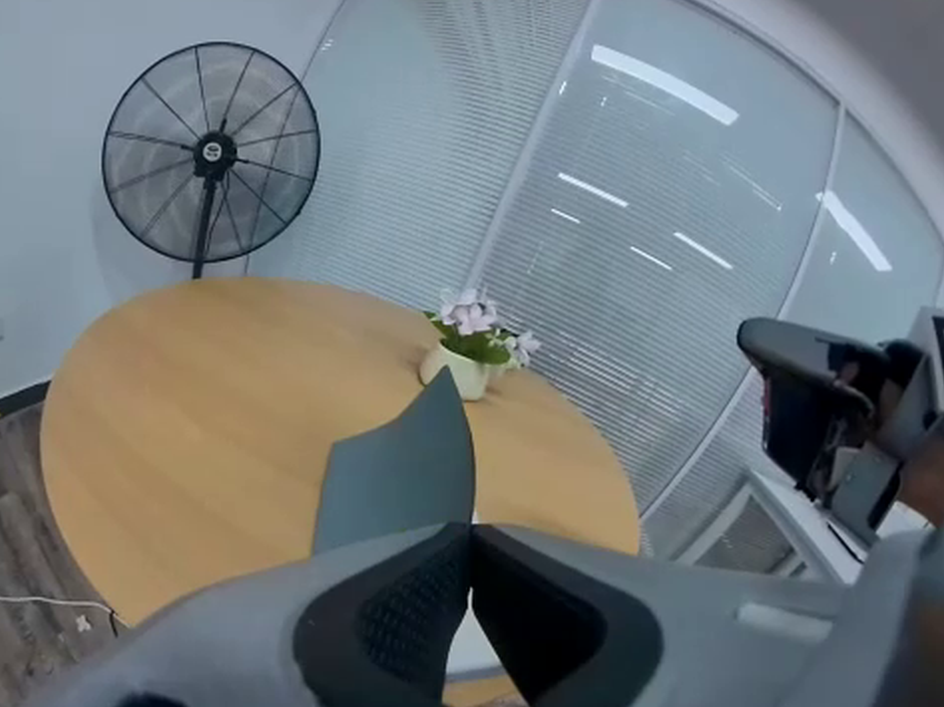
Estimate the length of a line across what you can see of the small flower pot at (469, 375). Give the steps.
True size ≈ 12.3 cm
Opposite edges: (422, 360), (487, 386)
Apparent size = sqrt((487 - 422)^2 + (386 - 360)^2) = 70 px
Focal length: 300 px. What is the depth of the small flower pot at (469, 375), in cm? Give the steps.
Depth = focal length * true size / apparent size = 300 * 12.3 / 70 = 52.7 cm
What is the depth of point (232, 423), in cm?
26.5
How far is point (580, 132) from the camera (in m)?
0.831
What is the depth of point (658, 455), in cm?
108.5
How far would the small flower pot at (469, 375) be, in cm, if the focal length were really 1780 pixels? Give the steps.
Depth = focal length * true size / apparent size = 1780 * 12.3 / 70 = 312.8 cm
